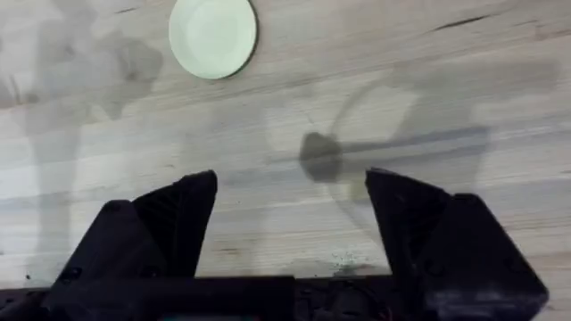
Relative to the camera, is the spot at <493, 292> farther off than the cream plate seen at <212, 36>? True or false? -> false
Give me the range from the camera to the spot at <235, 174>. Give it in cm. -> The depth is 42.5cm.
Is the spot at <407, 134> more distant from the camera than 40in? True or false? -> false
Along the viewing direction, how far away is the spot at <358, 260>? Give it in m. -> Close to 0.402m.
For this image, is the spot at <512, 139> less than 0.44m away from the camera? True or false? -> true
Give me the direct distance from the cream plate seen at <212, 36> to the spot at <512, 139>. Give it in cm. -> roughly 36.1cm
